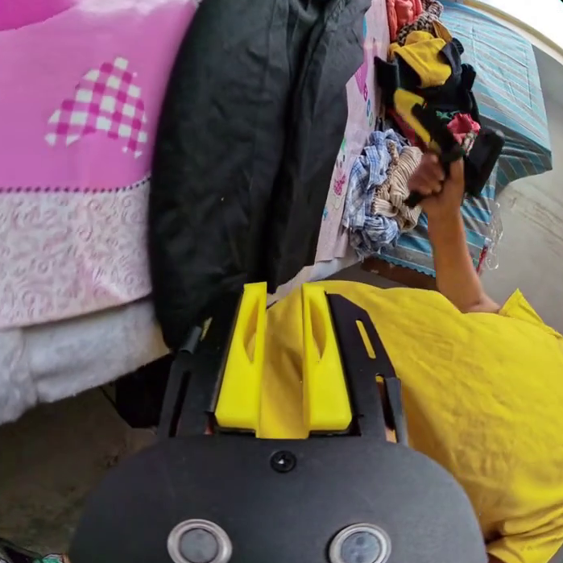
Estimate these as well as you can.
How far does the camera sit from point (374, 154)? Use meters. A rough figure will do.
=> The camera is 0.49 m from point (374, 154).
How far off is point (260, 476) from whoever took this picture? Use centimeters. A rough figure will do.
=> 4 cm from the camera.
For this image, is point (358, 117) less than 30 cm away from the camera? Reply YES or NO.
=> NO
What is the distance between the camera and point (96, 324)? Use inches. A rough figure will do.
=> I'd say 4 in.
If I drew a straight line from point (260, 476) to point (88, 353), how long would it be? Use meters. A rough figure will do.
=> Just about 0.11 m.
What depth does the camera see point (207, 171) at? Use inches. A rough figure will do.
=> Somewhere near 5 in.
